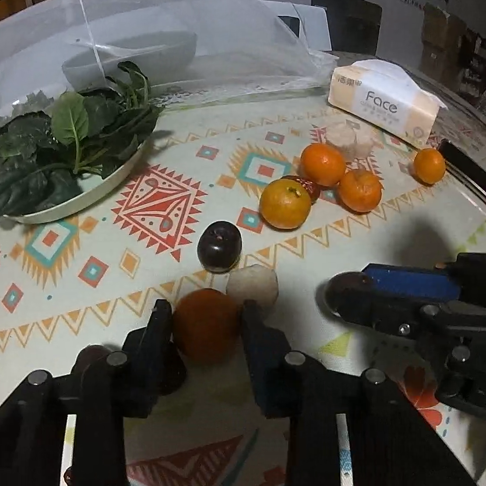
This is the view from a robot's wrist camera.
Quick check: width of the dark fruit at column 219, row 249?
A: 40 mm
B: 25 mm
B

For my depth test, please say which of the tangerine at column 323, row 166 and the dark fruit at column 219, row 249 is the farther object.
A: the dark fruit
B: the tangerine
B

